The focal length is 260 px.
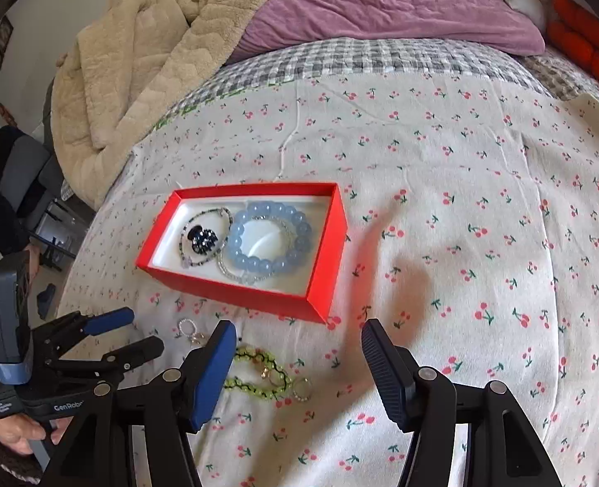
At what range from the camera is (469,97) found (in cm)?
23.7

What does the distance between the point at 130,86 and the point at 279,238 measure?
0.744 m

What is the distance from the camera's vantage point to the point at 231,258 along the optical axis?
199mm

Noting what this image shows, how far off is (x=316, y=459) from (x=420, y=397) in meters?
0.107

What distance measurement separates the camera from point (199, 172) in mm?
323

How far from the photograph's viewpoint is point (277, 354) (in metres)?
0.186

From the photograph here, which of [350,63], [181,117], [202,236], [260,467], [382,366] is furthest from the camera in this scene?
[181,117]

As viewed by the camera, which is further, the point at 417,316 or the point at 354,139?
the point at 354,139

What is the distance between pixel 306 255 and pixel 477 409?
5.59 inches

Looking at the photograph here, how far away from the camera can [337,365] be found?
0.168 meters

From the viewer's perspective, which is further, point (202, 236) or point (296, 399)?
point (202, 236)

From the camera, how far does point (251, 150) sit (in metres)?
0.301

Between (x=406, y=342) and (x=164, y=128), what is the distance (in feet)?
1.746

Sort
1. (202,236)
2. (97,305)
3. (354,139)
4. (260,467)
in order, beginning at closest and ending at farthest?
(260,467) → (202,236) → (354,139) → (97,305)

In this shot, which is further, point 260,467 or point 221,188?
point 221,188

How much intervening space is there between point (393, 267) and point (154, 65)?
86.6 centimetres

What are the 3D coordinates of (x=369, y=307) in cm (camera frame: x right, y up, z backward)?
(5.1, -4.6, -17.6)

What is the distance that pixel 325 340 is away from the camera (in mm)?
179

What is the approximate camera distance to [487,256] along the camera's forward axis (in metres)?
0.160

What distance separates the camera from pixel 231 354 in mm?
104

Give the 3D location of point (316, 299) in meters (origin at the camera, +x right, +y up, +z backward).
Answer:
(0.011, -0.035, -0.158)

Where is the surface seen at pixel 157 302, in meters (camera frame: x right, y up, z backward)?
(-0.154, -0.062, -0.241)

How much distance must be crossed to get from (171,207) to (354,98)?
0.263 metres
